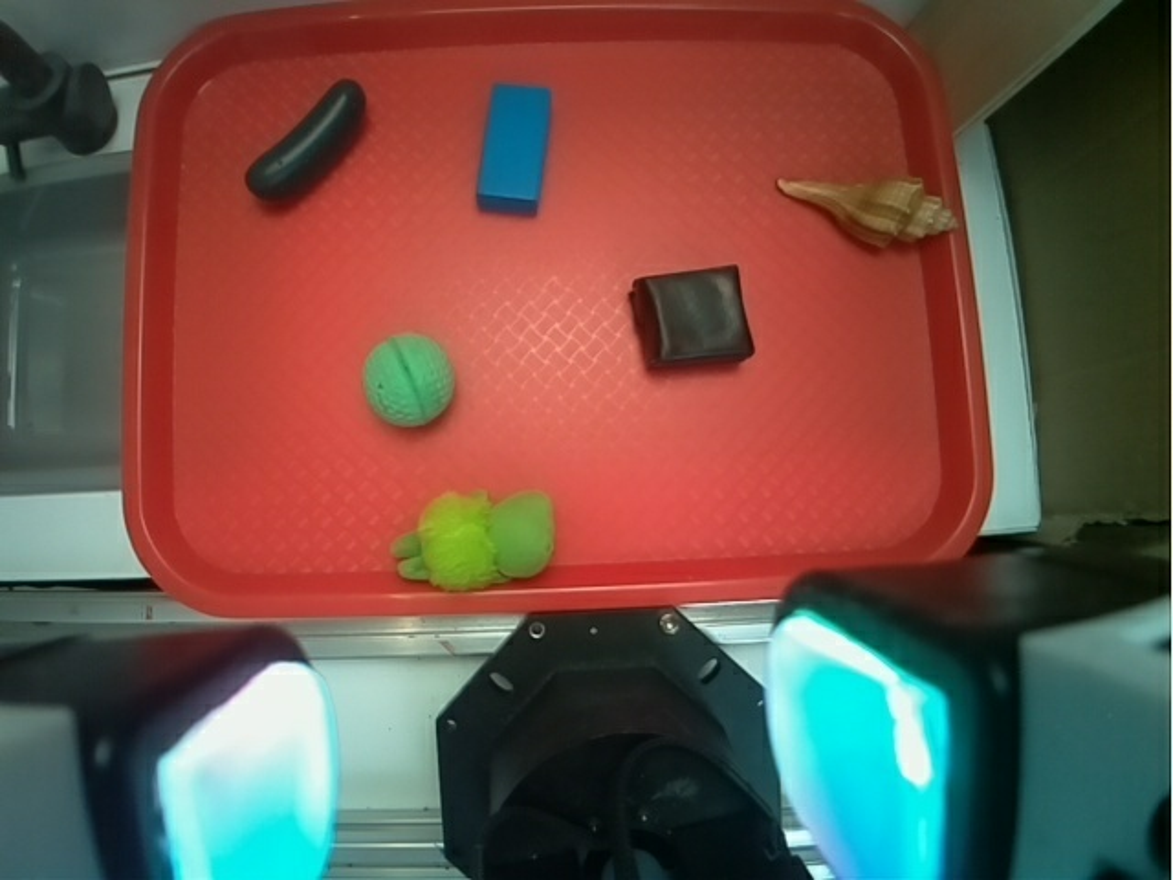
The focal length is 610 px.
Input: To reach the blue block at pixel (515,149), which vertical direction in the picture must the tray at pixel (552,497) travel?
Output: Up.
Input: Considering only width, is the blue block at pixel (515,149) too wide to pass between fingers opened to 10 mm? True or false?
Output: True.
